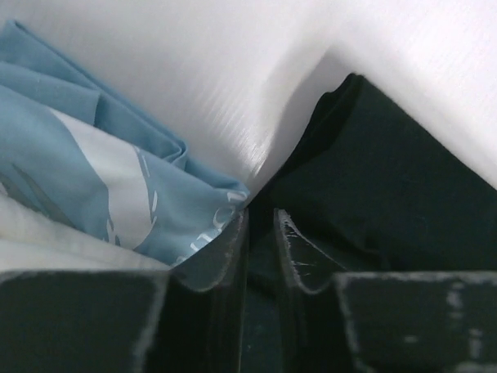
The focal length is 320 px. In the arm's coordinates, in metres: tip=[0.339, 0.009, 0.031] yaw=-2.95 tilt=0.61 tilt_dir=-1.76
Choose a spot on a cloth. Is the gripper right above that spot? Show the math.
Cloth: pixel (87, 160)
Spot straight below the gripper: (250, 200)
Offset right in the picture ~ -0.067 m
Offset up in the picture ~ 0.034 m
Picture right, in the arm's axes = (cos(yaw), sin(yaw)) = (cos(-2.95), sin(-2.95)) = (-0.982, -0.190)
Picture up, in the arm's axes = (-sin(yaw), cos(yaw)) = (0.190, -0.982)
Move = offset right * picture right + offset up * picture up = -0.067 * (-0.982, -0.190) + 0.034 * (0.190, -0.982) = (0.072, -0.021) m
New position = tip + move = (0.339, 0.009) + (0.072, -0.021) = (0.411, -0.012) m
Distance to move = sqrt(0.072**2 + (-0.021)**2) = 0.075 m
Lined up (within 0.02 m)? 0.075 >= 0.02, so no
